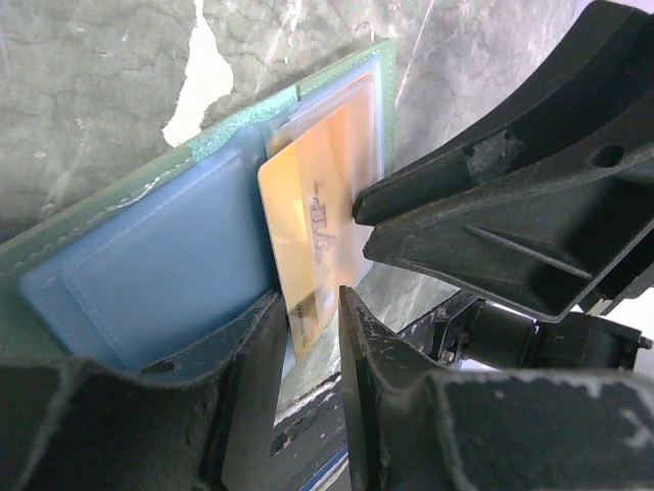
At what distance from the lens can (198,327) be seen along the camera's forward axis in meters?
0.116

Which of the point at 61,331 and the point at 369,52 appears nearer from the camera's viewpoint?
the point at 61,331

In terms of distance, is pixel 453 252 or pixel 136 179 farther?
pixel 453 252

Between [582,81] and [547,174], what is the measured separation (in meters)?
0.048

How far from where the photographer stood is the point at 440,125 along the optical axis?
0.247 m

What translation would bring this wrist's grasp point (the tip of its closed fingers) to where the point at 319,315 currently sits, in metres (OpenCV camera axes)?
(-0.004, 0.010, 0.020)

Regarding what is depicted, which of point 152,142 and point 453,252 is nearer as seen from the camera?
point 152,142

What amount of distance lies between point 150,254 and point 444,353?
319mm

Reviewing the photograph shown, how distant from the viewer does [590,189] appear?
13.3cm

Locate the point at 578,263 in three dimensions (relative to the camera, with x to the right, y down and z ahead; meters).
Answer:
(0.091, 0.005, 0.143)

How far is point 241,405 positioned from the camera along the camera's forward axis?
0.248ft

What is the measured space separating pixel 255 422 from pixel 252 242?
0.056 metres

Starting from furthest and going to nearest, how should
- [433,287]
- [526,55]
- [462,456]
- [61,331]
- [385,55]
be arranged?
[526,55] → [433,287] → [385,55] → [61,331] → [462,456]

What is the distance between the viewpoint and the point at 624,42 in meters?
0.138

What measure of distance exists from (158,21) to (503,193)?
10.9cm

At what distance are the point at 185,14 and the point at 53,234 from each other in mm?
60

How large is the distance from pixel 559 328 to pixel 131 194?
15.27 inches

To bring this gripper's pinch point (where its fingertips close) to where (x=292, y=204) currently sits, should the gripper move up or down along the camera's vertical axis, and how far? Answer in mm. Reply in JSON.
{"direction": "up", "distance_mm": 33}

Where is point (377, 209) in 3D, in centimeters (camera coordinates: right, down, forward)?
(2.1, -1.6, 16.5)

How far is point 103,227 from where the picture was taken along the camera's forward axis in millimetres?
86

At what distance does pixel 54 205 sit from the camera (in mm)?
83

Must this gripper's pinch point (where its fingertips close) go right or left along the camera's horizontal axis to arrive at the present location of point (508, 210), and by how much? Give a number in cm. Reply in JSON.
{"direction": "right", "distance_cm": 6.2}

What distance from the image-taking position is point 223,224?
114 millimetres

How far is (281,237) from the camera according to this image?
0.132 metres

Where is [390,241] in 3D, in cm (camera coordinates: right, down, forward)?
(2.3, -0.2, 14.4)

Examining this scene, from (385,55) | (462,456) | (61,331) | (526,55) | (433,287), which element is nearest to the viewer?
(462,456)

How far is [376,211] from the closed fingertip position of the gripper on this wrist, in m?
0.042
